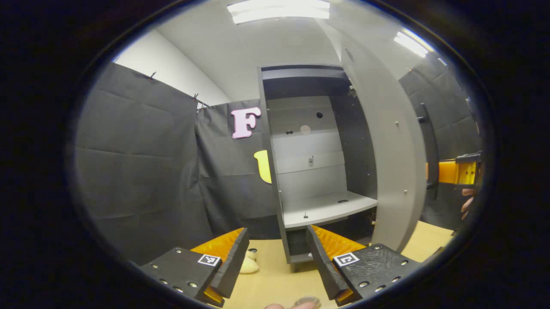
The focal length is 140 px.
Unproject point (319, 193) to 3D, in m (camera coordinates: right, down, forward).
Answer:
(0.069, 0.064, 0.194)

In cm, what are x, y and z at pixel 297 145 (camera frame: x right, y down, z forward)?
(3.5, -1.9, 20.2)

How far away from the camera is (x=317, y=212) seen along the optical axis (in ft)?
0.436

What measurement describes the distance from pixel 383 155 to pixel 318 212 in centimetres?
9.6

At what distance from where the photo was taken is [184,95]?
0.915ft

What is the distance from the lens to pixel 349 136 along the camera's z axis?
170 mm

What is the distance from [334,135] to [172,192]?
320 millimetres

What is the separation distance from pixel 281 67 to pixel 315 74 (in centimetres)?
4.4

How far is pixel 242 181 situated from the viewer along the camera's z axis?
297mm

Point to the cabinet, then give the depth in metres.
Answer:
[318, 163], 0.198 metres

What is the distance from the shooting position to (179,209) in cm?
21.3

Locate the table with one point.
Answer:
(275, 279)

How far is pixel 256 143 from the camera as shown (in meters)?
0.335

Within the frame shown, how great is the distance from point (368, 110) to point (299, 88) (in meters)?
0.104

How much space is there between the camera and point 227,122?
340mm

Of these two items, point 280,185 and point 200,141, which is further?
point 200,141

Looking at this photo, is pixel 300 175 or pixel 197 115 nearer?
pixel 300 175

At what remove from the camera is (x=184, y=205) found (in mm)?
226

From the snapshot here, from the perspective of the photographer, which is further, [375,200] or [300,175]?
[300,175]
